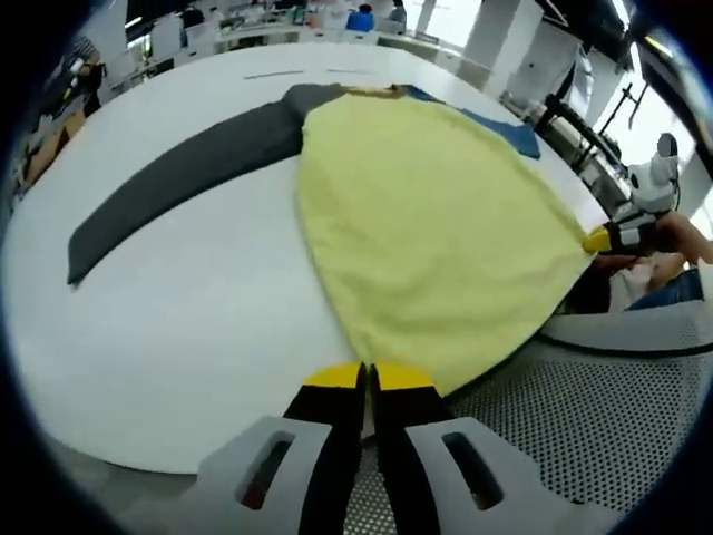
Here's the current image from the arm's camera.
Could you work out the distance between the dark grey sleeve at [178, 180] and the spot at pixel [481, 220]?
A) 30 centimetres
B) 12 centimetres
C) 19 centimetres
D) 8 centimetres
A) 30 centimetres

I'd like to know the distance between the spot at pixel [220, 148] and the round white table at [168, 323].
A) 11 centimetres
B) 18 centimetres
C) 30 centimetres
B) 18 centimetres

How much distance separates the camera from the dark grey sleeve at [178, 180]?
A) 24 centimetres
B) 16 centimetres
B) 16 centimetres

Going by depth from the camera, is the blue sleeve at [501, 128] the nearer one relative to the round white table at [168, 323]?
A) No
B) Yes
A) No

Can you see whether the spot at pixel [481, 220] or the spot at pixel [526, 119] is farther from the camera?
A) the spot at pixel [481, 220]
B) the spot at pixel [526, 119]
B) the spot at pixel [526, 119]

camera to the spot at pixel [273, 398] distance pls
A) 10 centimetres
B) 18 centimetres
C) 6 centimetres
A) 10 centimetres

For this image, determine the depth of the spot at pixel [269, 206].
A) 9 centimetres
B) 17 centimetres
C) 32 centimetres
B) 17 centimetres

